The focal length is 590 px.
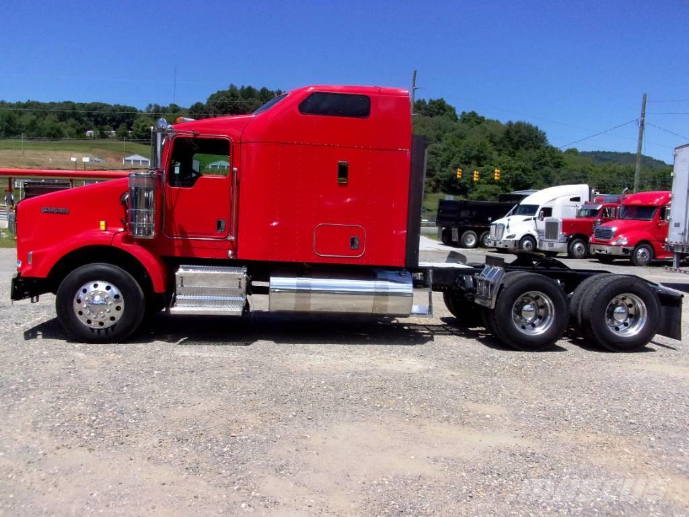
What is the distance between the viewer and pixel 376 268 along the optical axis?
25.5ft

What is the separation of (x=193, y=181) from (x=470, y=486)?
16.6ft

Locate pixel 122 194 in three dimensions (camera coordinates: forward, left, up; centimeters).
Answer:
(730, 273, 79)

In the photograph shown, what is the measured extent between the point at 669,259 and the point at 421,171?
66.0ft

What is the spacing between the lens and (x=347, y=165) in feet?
23.9

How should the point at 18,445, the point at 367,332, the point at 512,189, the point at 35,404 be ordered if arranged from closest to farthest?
the point at 18,445 → the point at 35,404 → the point at 367,332 → the point at 512,189

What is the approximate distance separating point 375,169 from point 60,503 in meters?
5.02

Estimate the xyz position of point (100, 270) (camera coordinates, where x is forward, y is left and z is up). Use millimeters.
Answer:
(7039, 2895, -148)

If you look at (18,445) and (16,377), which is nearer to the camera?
(18,445)

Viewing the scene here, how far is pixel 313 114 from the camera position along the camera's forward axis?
7.20m

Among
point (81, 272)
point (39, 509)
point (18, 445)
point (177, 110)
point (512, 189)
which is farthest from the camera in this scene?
point (512, 189)

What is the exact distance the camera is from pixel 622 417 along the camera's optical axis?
531 cm

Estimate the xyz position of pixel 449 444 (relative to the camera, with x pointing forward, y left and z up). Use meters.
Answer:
(4.61, -0.82, -1.45)

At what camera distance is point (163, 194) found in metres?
7.31

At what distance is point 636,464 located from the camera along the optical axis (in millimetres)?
4375

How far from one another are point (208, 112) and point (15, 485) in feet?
56.1

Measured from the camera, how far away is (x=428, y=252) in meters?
13.4

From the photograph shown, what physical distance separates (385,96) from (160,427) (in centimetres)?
461

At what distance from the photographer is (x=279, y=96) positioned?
7.41m

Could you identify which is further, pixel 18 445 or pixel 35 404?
pixel 35 404

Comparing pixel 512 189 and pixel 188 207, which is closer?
pixel 188 207

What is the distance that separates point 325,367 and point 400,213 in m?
2.16

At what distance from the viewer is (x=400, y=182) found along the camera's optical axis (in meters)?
7.34
